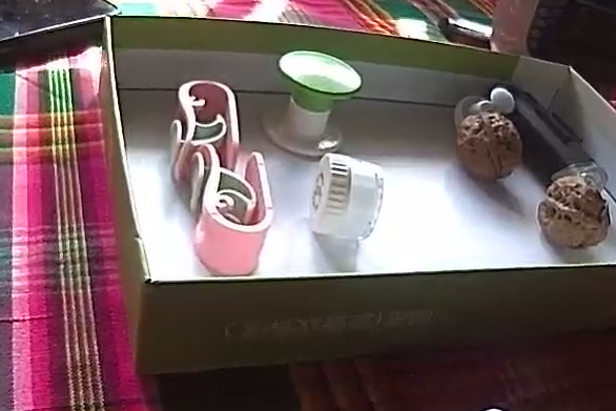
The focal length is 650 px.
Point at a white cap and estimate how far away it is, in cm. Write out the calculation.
Pixel: (347, 192)
Edges: (341, 237), (352, 159)
Size in the image = sqrt((352 - 341)^2 + (237 - 159)^2) = 79 px
True size: about 2.6 cm
Depth = focal length * true size / size in the image = 650 * 2.6 / 79 = 21.4 cm
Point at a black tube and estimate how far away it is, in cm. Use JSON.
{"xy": [549, 127], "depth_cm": 28.2}
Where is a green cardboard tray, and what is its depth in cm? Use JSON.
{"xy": [395, 307], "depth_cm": 17.3}
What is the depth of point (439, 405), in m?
0.185
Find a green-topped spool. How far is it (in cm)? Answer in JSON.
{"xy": [315, 96], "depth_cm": 24.1}
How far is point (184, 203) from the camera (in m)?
0.217
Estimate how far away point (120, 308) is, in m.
0.184
